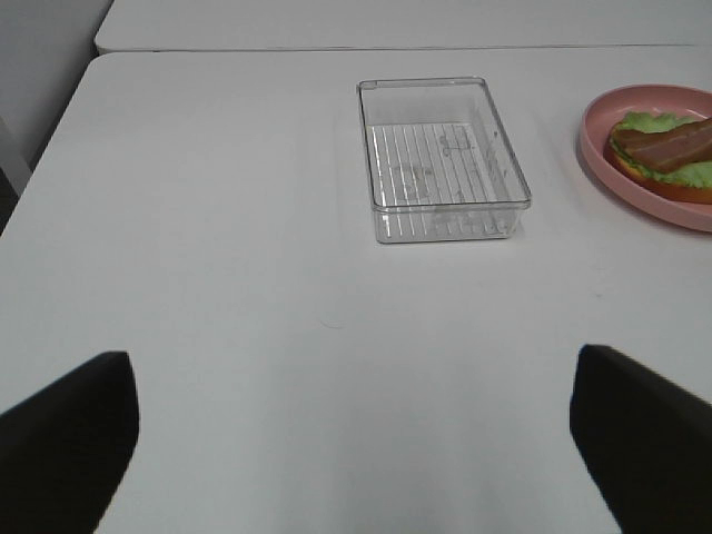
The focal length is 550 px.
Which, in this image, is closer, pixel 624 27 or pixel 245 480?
pixel 245 480

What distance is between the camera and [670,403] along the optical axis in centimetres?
9.2

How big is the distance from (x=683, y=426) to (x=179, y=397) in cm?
35.0

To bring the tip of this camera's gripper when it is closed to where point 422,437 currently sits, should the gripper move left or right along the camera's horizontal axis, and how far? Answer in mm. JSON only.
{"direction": "right", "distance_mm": 45}

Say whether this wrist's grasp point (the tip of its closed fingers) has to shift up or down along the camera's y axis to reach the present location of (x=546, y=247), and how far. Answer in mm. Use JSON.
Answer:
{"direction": "up", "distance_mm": 27}

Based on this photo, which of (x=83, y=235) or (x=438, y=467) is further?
(x=83, y=235)

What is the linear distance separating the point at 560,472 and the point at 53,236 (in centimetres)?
43.7

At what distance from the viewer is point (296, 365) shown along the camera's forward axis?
0.40 metres

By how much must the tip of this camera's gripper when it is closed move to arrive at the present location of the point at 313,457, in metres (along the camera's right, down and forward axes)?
(-0.026, 0.106, 0.233)

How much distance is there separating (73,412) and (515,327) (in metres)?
0.37

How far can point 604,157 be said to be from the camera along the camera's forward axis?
1.809 feet

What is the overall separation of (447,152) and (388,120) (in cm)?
7.9

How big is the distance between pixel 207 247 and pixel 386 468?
0.781 ft

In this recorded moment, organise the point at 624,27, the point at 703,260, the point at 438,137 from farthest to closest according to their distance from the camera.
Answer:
the point at 624,27, the point at 438,137, the point at 703,260

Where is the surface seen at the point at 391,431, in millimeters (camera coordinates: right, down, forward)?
(25, 125, 366)

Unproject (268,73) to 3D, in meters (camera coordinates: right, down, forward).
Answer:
(-0.102, -0.201, 0.657)

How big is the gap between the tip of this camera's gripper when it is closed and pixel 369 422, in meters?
0.27

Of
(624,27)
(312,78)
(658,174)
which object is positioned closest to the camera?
(658,174)

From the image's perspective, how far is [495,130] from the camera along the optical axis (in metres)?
0.53

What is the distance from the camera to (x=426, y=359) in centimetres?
40.3

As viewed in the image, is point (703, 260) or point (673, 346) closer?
point (673, 346)

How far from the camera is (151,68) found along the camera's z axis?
26.01 inches

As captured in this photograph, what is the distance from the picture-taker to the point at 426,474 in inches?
13.65

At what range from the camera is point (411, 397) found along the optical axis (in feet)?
1.25

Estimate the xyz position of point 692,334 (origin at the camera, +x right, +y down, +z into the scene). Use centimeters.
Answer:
(25.8, 7.0, 42.2)

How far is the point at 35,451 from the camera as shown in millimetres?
84

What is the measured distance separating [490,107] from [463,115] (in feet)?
0.19
